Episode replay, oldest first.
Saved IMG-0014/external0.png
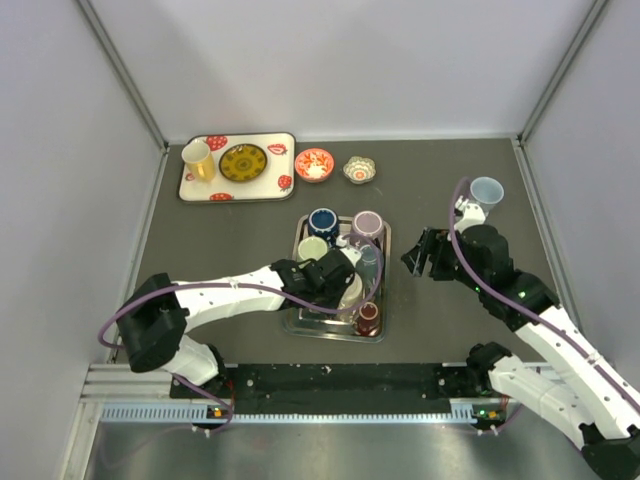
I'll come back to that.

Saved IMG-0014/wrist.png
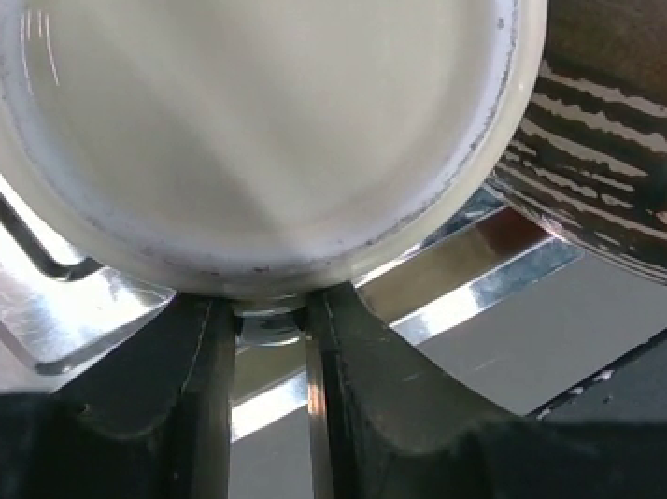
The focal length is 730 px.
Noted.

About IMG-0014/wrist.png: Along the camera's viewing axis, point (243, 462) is 23.8 cm out.
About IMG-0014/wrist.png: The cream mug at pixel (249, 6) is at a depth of 9.1 cm.
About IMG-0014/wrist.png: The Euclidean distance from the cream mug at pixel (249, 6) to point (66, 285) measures 13.1 cm.
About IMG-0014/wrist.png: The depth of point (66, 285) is 19.8 cm.
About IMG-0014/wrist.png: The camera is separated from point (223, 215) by 10.4 cm.
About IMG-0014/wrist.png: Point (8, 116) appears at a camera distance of 9.1 cm.
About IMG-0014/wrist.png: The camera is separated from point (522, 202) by 15.6 cm.
